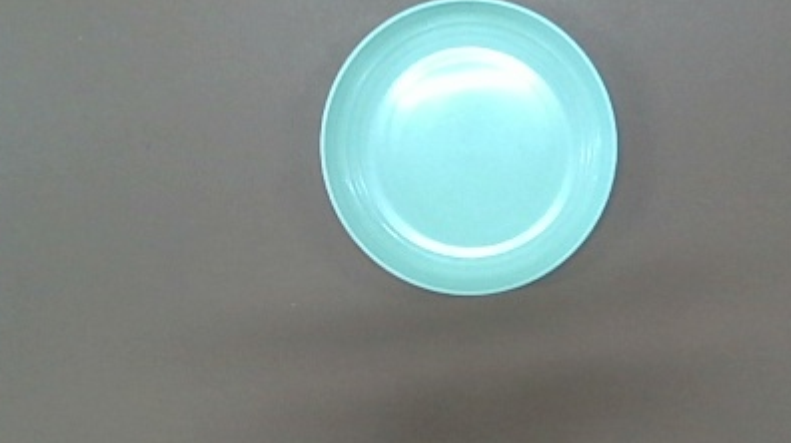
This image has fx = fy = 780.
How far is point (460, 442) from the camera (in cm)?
57.1
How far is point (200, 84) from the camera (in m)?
0.531
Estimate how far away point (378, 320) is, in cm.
55.7
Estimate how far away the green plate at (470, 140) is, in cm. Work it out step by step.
True size ≈ 19.5 cm
Edge pixels: (322, 146), (616, 146)
Size in the image = 616 − 322 = 294 px
Distance = focal length × true size ÷ size in the image = 780 × 19.5 ÷ 294 = 51.7 cm
